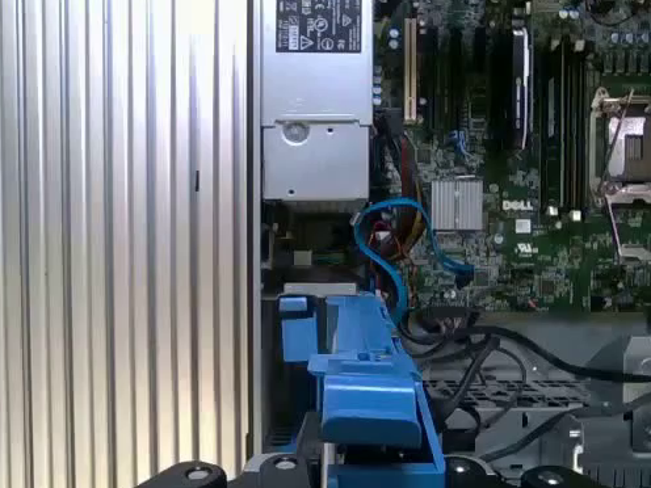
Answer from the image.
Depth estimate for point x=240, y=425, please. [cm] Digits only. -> 46.0
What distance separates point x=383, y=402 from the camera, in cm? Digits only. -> 11.5
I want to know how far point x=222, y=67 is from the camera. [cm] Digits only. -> 47.0
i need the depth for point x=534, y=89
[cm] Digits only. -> 44.5
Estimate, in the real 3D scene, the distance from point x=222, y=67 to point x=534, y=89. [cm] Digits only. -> 27.0
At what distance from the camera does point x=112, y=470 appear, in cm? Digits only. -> 45.4
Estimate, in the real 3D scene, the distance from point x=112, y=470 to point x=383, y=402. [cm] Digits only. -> 43.1
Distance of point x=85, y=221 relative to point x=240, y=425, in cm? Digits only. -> 23.0
